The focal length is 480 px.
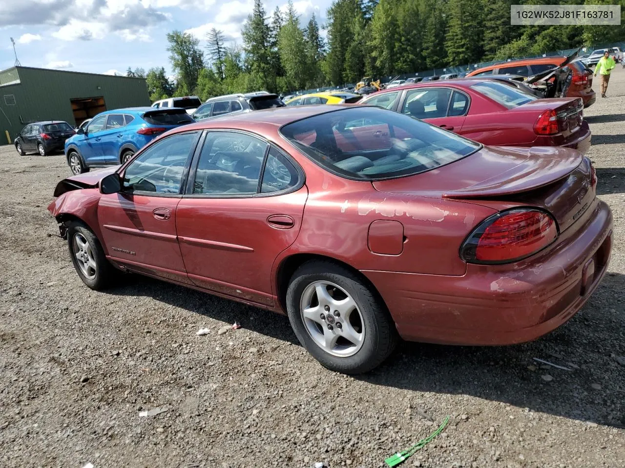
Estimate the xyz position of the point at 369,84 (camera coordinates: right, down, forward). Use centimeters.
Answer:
(568, -1486, 4709)

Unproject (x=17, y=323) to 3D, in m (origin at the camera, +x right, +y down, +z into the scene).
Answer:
(-2.59, 0.79, 4.18)

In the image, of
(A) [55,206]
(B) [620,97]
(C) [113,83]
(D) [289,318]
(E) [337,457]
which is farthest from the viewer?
(C) [113,83]

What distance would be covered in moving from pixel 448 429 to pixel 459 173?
1.39 m

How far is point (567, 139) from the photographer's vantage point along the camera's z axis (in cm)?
599

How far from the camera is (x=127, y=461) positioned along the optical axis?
2.45 m

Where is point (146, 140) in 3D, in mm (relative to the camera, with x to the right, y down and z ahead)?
(-3859, -2188, 11078)

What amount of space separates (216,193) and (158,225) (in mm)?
676

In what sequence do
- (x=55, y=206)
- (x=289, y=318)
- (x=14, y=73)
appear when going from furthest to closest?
(x=14, y=73), (x=55, y=206), (x=289, y=318)

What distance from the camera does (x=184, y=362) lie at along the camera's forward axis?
3.31m

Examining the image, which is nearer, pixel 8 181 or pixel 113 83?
pixel 8 181

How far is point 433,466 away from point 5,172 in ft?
58.1

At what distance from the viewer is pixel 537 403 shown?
2.49 m

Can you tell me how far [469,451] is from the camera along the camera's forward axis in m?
2.24

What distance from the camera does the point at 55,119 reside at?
128 feet

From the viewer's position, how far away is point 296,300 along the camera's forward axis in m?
2.99

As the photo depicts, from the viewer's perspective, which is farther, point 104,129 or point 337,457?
point 104,129

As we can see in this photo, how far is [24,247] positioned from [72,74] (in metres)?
40.2

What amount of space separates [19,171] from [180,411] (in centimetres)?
1586

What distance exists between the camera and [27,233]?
7.33m

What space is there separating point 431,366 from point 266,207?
142 cm

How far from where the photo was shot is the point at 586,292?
8.49ft

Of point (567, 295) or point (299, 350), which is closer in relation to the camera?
point (567, 295)
